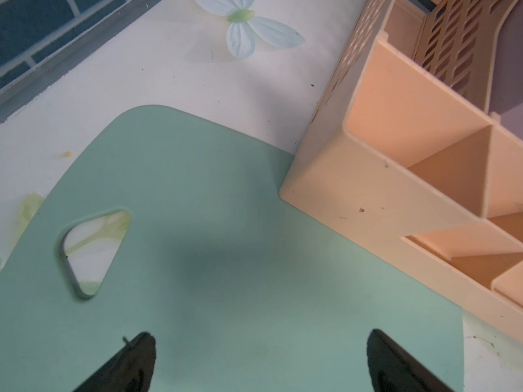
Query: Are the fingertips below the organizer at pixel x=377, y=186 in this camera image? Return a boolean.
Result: True.
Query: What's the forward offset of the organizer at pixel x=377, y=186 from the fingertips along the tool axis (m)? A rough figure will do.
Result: 0.04 m more.
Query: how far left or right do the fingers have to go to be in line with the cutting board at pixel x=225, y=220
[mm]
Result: About 29 mm left.
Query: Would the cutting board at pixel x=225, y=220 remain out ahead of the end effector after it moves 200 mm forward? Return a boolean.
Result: false
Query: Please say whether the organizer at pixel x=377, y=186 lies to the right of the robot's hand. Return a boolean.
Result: true
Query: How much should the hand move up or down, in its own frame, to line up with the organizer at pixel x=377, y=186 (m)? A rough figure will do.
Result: The gripper should go 0.04 m up.
